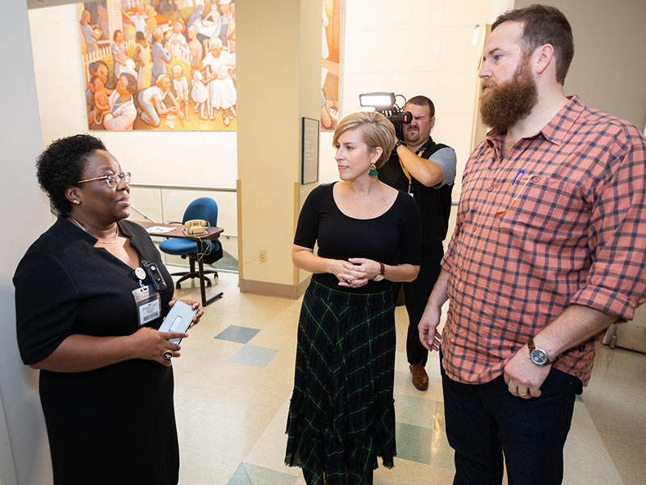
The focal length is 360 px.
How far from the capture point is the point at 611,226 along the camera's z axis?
3.05ft

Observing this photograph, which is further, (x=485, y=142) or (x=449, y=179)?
(x=449, y=179)

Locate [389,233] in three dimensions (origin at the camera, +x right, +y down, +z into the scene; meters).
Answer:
(0.29, -0.04, 1.56)

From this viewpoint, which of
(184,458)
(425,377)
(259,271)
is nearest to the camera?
(184,458)

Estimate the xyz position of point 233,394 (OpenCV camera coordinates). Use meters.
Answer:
(-0.64, 1.08, 2.61)

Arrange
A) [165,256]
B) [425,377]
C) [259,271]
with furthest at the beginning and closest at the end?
[165,256] > [259,271] > [425,377]

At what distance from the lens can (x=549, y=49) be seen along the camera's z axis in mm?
1031

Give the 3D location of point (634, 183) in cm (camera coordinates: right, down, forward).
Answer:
(77, -14, 90)

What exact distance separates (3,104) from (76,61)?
828 cm

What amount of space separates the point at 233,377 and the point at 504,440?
2.10m

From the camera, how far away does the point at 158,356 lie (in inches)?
48.1

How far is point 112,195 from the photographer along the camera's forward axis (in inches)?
46.1

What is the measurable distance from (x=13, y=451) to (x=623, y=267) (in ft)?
6.38

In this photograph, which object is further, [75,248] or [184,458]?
[184,458]

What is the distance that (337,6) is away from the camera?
17.8 feet

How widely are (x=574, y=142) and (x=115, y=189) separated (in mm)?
1374

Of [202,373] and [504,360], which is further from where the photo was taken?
[202,373]

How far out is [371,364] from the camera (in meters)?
1.58

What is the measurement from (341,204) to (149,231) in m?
3.35

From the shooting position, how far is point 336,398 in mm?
1546

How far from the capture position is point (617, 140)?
942mm

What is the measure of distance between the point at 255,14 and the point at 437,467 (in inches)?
172

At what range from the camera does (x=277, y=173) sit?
419 cm
